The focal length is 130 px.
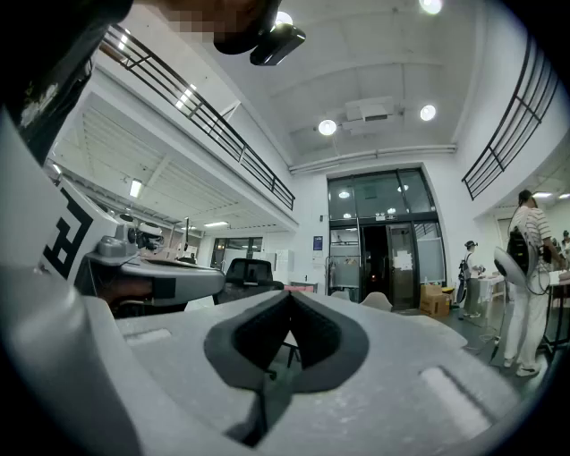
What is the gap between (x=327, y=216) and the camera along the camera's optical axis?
437.4 centimetres

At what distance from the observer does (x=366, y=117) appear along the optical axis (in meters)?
2.607

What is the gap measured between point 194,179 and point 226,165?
1.004m

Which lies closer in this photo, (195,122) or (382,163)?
(195,122)

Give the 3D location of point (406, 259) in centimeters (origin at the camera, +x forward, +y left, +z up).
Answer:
(312.7, -359.6, -97.0)

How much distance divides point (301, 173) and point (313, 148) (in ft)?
4.003

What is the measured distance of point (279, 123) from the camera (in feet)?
13.536

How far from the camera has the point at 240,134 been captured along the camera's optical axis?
2985mm

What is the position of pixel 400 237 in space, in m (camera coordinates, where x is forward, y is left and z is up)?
(3.376, -3.538, -0.311)

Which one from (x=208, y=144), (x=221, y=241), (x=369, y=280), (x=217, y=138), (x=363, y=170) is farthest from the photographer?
(x=221, y=241)

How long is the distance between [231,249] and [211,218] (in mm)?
2388

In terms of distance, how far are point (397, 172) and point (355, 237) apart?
300.5 cm

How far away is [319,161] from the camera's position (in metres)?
4.557

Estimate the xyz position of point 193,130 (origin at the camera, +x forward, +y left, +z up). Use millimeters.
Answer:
(1579, 1427, 1507)

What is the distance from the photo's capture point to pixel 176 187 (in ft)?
9.477

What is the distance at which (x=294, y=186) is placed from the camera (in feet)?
17.487

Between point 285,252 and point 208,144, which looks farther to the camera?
point 285,252

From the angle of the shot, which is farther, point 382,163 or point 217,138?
point 382,163

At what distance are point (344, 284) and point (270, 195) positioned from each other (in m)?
3.373

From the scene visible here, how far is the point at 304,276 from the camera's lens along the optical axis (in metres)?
4.123

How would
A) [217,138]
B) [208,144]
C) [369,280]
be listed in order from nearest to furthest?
1. [208,144]
2. [217,138]
3. [369,280]

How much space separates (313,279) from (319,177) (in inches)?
145.78

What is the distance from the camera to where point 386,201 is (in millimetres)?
3881
